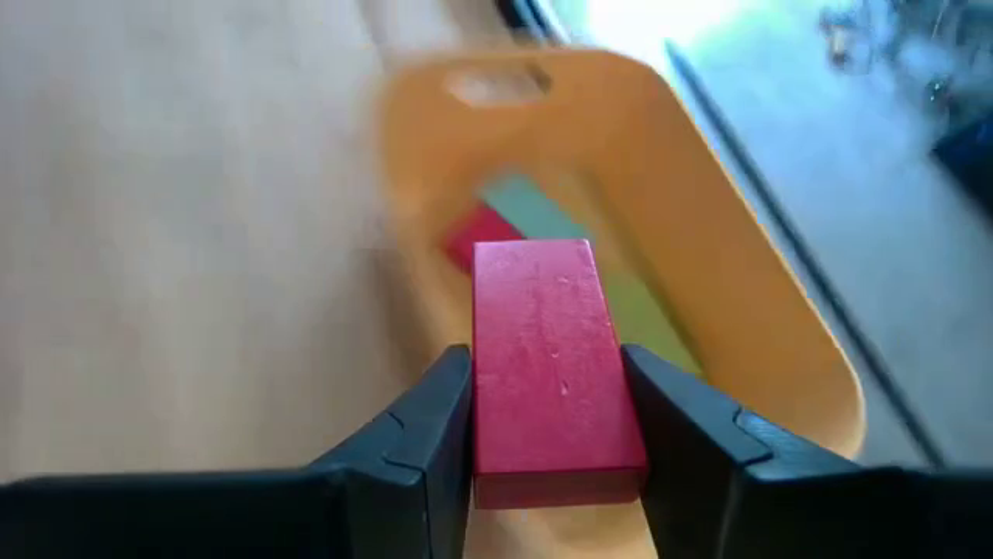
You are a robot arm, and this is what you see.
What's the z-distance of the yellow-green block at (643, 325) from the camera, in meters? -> 0.246m.
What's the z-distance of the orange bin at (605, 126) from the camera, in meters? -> 0.262m.
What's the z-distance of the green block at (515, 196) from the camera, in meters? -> 0.260m.
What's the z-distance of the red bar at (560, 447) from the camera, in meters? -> 0.085m.
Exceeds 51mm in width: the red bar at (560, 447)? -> No.
